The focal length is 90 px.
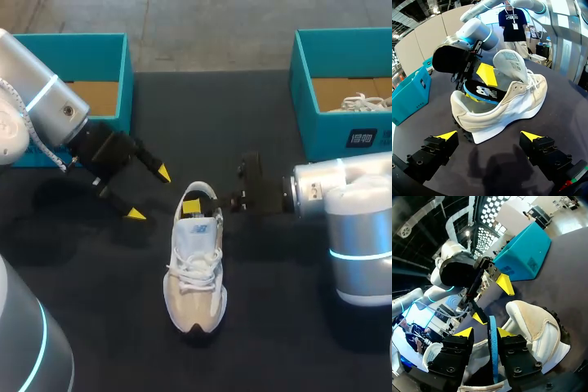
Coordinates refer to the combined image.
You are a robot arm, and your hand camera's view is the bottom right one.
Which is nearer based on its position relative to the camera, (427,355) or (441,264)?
(427,355)

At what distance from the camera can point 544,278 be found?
0.773ft

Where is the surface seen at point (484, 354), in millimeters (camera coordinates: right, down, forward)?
(-7, 103, 118)

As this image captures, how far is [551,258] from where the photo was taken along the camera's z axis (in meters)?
0.25

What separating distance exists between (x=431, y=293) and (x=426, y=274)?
6.50 m

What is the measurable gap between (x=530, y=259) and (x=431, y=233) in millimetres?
5582

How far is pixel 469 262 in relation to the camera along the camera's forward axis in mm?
203

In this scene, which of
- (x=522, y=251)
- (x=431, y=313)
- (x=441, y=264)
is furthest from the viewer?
(x=431, y=313)

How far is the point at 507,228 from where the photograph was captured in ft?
14.49

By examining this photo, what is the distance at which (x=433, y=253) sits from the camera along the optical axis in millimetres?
4575

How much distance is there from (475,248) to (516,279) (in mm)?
7717

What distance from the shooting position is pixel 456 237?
5055 millimetres

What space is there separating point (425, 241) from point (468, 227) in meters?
3.65

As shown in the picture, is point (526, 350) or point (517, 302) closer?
point (526, 350)

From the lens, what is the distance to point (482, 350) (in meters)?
0.12

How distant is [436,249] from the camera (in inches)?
177.35

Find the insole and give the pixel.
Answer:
(492, 353)

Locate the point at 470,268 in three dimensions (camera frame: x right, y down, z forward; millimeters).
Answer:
(-46, -62, 194)
